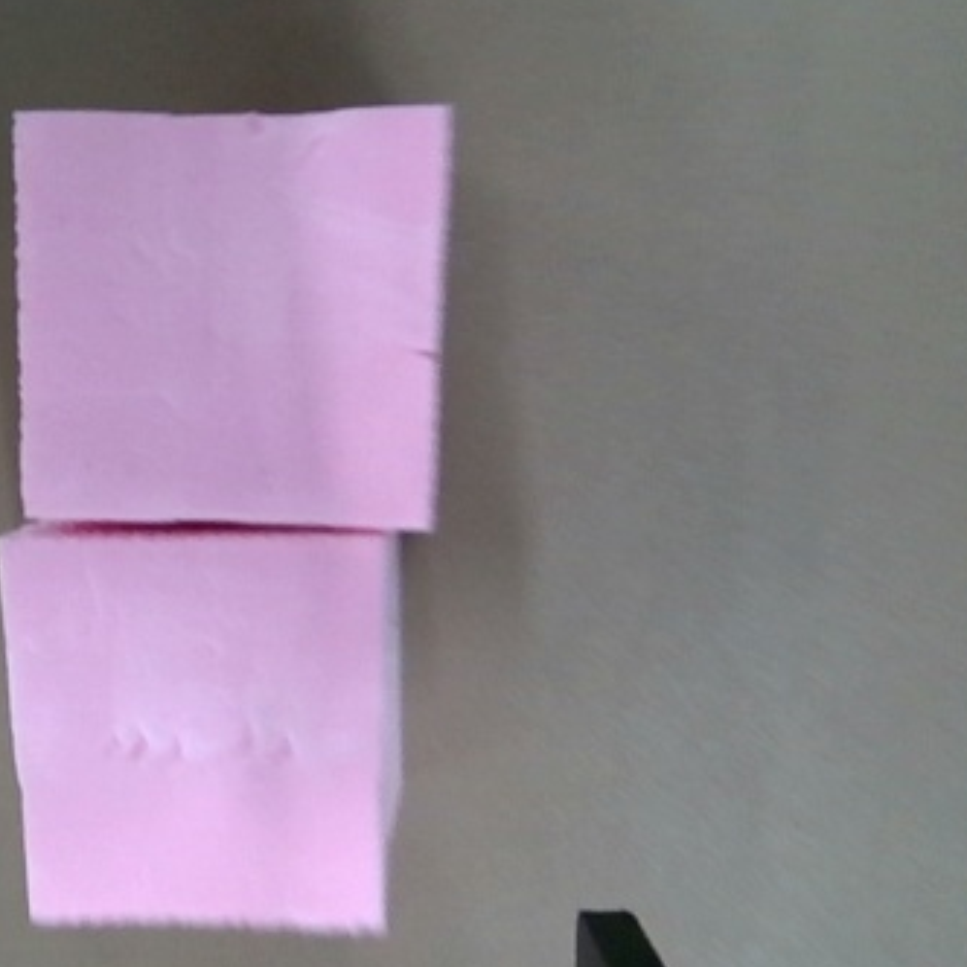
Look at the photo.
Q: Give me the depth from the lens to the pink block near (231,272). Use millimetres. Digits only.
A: 155
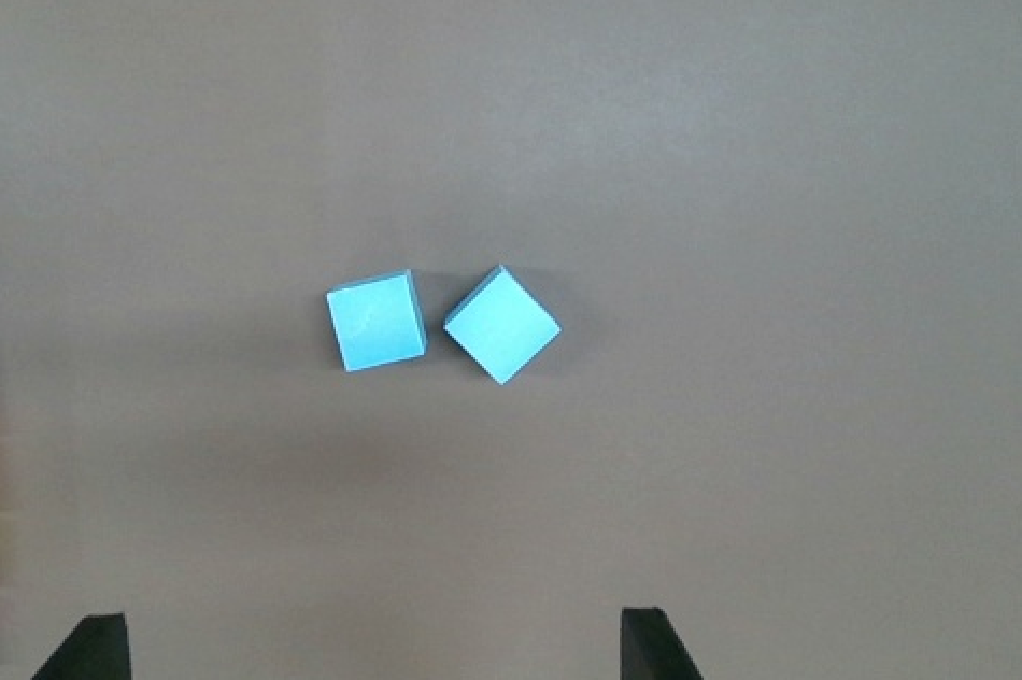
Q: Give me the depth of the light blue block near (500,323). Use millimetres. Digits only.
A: 606
